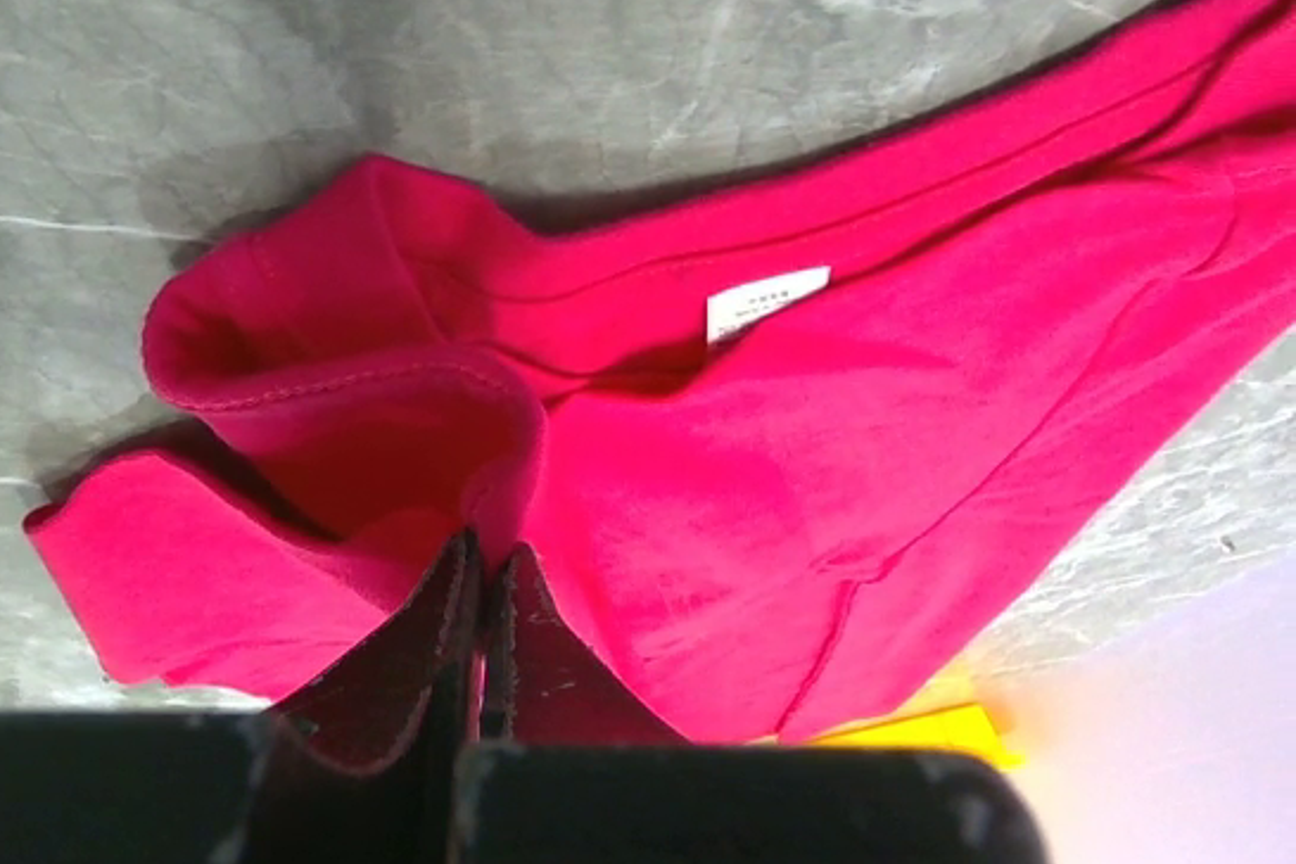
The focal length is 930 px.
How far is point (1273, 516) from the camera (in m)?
0.463
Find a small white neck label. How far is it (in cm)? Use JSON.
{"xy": [734, 309], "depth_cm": 18.3}
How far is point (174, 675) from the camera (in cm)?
29.2
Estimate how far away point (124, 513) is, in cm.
20.7
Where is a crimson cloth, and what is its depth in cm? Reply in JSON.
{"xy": [777, 518], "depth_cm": 26.8}
